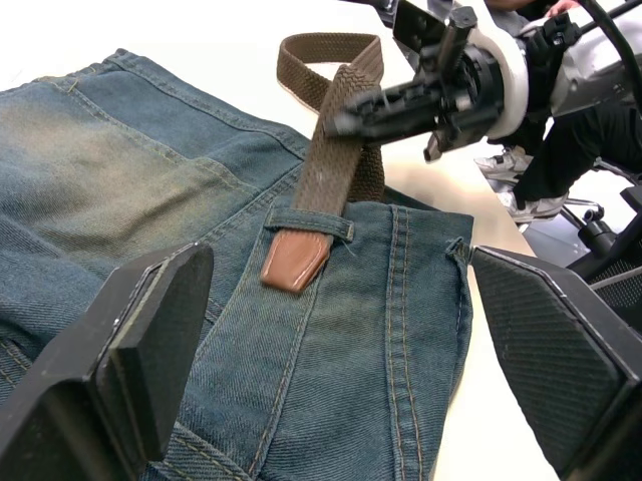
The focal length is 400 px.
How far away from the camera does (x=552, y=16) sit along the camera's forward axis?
0.799 feet

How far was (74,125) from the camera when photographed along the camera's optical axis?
314 millimetres

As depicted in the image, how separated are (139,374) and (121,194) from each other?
229mm

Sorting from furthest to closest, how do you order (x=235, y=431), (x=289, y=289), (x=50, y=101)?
(x=50, y=101) > (x=289, y=289) > (x=235, y=431)

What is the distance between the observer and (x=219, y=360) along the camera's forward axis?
0.607ft

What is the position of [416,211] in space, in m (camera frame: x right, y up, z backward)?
(0.069, 0.020, -0.285)

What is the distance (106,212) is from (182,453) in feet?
0.507

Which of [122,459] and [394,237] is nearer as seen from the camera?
[122,459]

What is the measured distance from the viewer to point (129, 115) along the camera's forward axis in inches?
13.33

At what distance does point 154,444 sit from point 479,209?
12.23 inches

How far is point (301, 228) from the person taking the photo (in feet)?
0.820

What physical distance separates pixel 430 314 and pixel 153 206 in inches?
7.33

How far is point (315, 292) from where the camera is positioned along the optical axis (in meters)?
0.227

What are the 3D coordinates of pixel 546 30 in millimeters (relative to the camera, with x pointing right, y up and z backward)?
(134, 125, -233)

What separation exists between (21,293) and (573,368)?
21.9 centimetres

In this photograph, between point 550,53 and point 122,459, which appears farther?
point 550,53

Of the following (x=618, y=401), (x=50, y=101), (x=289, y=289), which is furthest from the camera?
(x=50, y=101)

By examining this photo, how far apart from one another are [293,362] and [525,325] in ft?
0.445

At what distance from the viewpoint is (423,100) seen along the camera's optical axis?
9.69 inches

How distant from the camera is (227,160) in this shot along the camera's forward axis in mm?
303

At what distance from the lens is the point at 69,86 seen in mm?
360

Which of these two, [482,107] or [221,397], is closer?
[221,397]

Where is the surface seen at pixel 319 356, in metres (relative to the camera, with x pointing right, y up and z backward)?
(-0.001, -0.059, -0.201)
